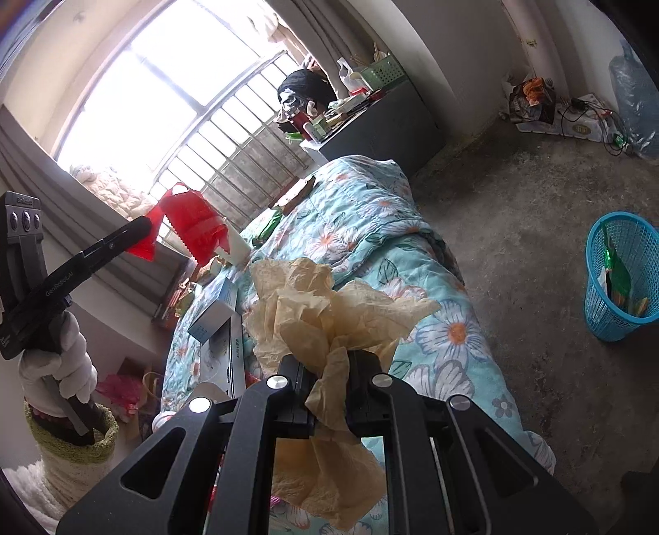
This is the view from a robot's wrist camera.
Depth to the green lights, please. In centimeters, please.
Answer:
I can't spot any green lights.
Is the spot at pixel (376, 440) at a shallower depth than the crumpled beige paper napkin? (Y/N)
Answer:
N
